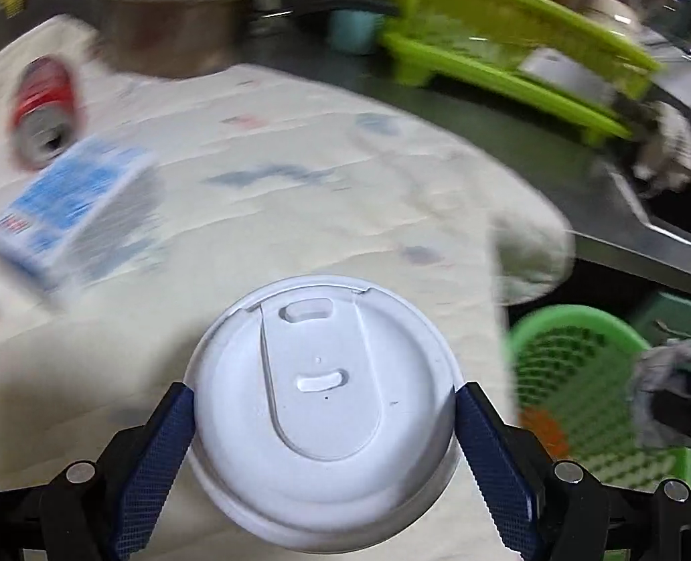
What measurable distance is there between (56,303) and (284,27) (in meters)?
0.557

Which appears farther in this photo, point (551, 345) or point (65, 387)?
point (551, 345)

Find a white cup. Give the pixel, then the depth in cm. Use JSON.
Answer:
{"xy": [322, 410], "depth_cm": 11.2}

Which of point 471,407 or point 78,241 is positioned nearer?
point 471,407

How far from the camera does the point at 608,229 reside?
38.7 centimetres

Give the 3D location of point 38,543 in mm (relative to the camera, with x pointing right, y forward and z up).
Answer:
(-62, 54, -55)

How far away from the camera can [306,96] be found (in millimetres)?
393

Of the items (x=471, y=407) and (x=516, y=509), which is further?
(x=471, y=407)

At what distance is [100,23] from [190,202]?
0.452 meters

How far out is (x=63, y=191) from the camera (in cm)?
19.5

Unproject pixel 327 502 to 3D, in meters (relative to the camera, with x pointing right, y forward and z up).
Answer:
(-0.004, 0.099, -0.059)

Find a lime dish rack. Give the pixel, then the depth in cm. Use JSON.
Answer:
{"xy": [503, 29], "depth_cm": 41.0}

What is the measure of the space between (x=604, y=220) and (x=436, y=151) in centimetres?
21.5

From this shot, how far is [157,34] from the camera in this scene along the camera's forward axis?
0.333 metres

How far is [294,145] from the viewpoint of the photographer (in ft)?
1.081

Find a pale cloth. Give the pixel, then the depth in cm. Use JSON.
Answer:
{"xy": [322, 196], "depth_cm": 29.4}

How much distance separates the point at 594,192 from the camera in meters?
0.434

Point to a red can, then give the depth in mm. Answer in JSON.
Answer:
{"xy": [44, 112], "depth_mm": 229}

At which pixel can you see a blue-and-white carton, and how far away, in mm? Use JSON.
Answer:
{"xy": [74, 209], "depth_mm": 189}

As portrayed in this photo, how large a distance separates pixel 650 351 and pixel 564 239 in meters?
0.196

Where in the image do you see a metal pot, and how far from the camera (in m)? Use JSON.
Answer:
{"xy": [175, 25], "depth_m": 0.331}

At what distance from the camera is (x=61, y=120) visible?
244 mm

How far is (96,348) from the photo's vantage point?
18.6cm
